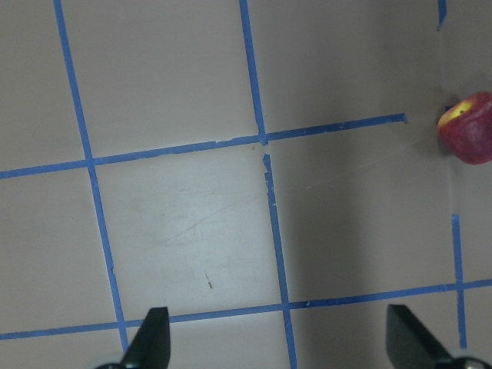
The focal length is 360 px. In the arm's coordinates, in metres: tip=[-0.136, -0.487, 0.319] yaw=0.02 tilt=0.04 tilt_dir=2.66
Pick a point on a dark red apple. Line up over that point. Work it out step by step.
Dark red apple: at (465, 126)
Where the gripper would land: (268, 205)
Error right in the image ≈ 0.222 m
Error up in the image ≈ 0.096 m
Image right, in the arm's axes = (cos(yaw), sin(yaw)) = (cos(0.02), sin(0.02)) = (1.000, 0.020)
Image up, in the arm's axes = (-sin(yaw), cos(yaw)) = (-0.020, 1.000)
Move = error right × image right + error up × image up = 0.222 × (1.000, 0.020) + 0.096 × (-0.020, 1.000) = (0.220, 0.100) m
Target = tip + move = (-0.136, -0.487) + (0.220, 0.100) = (0.084, -0.387) m
Distance to move = √(0.220² + 0.100²) = 0.242 m
Already lined up (within 0.02 m)? 0.242 ≥ 0.02, so no
